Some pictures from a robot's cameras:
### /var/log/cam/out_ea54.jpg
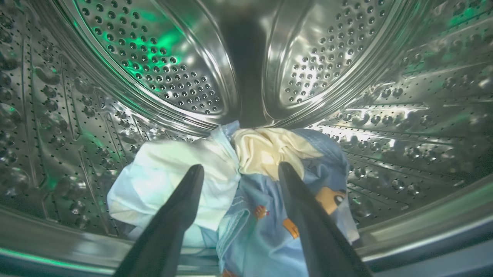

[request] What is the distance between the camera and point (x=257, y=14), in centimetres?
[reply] approximately 23.0 centimeters
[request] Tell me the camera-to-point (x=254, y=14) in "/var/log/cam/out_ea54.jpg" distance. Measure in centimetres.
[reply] approximately 23.1 centimeters
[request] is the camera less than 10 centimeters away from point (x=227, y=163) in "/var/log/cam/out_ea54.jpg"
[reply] no
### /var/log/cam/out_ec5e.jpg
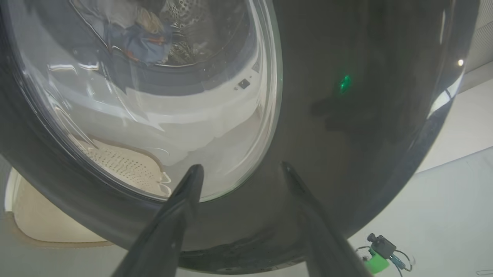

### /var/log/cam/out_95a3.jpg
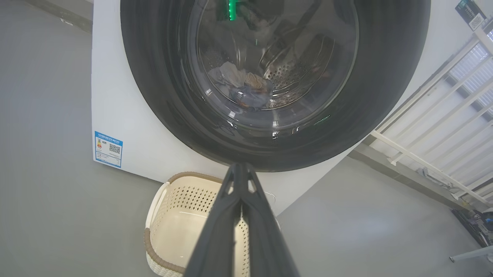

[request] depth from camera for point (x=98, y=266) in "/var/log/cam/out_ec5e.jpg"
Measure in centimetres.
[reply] approximately 41.2 centimeters
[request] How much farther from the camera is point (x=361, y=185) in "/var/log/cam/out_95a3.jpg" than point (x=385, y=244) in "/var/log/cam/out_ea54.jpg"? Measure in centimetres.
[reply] 100.4 centimeters
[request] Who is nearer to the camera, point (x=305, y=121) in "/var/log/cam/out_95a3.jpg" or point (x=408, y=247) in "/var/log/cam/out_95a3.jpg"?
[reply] point (x=305, y=121) in "/var/log/cam/out_95a3.jpg"
